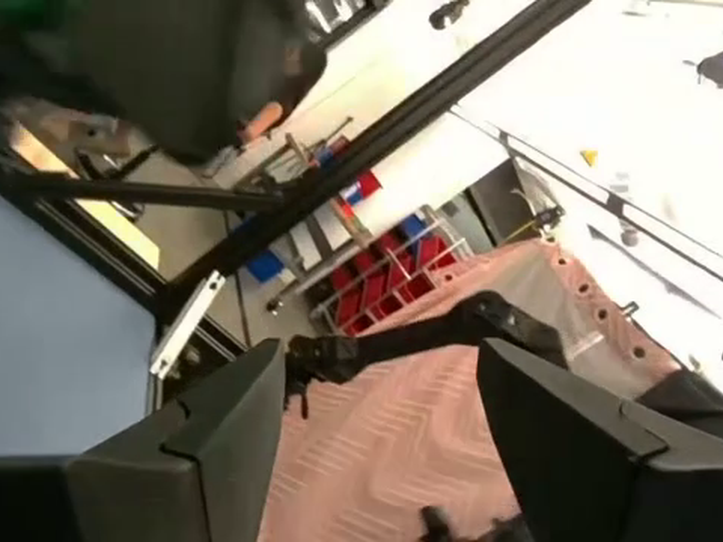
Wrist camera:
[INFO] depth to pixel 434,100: 60.6 cm
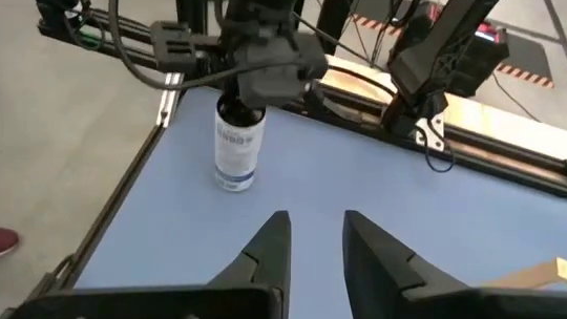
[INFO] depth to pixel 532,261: 50.8 cm
